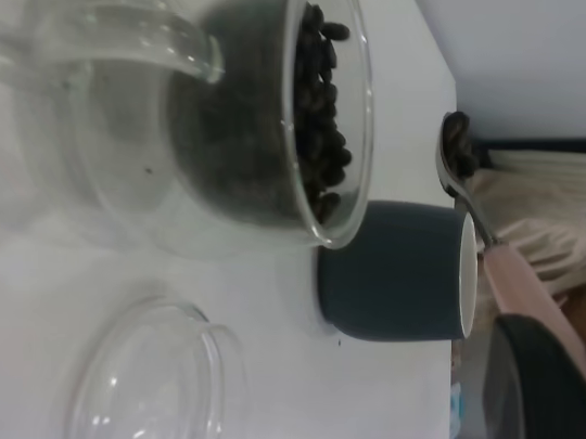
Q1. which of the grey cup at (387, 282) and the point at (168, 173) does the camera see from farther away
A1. The grey cup at (387, 282).

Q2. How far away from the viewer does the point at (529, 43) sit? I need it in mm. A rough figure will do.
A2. 828 mm.

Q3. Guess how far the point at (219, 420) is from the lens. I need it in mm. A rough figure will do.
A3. 305 mm.

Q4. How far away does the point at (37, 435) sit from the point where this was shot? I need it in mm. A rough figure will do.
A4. 202 mm.

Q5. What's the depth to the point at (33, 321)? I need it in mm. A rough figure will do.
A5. 200 mm.

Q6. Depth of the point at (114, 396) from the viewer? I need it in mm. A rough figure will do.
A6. 234 mm.

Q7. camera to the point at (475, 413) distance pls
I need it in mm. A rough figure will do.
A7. 1611 mm.

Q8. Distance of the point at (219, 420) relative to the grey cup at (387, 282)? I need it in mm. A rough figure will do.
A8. 136 mm.

